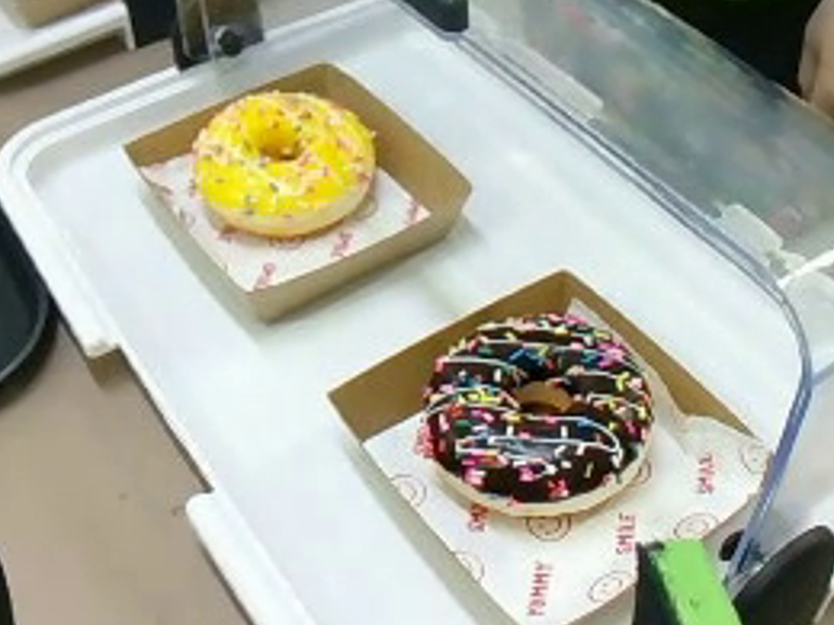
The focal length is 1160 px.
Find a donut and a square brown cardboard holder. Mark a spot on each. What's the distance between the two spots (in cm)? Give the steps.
Donut: at (540, 405), depth ~ 45.8 cm
Square brown cardboard holder: at (405, 152), depth ~ 61.0 cm
Gap across the image ~ 12.0 cm
Depth gap = 61.0 - 45.8 = 15.2 cm
Total distance = sqrt(gap across the image**2 + depth gap**2) = sqrt(12.0**2 + 15.2**2) = 19.4 cm
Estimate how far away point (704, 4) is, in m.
0.78
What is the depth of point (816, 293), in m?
0.33
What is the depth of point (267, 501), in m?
0.47
